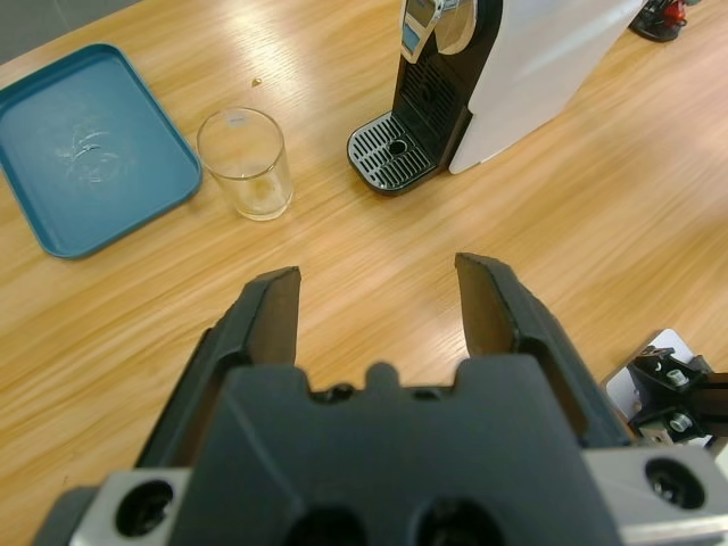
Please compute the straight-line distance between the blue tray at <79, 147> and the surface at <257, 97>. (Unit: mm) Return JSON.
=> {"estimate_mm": 199}
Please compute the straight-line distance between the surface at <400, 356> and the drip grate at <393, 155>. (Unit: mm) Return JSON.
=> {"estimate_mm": 213}
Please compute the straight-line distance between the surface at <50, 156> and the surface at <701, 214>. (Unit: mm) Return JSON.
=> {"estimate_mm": 753}
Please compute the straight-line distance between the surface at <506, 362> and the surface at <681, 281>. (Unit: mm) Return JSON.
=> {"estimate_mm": 461}
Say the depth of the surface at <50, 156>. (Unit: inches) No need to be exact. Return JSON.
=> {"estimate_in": 14}
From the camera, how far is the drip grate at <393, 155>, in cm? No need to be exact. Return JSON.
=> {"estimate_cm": 36}
